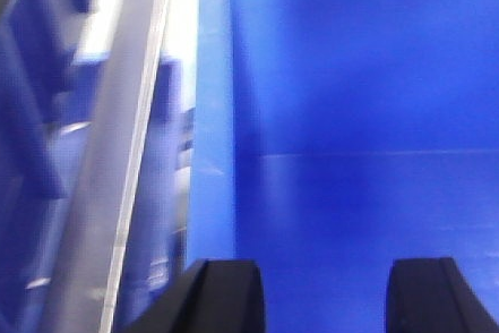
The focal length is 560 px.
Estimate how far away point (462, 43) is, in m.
0.374
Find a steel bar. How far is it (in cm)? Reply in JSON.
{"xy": [117, 170], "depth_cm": 40.3}
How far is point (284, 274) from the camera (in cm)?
37.6
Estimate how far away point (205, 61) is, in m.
0.267
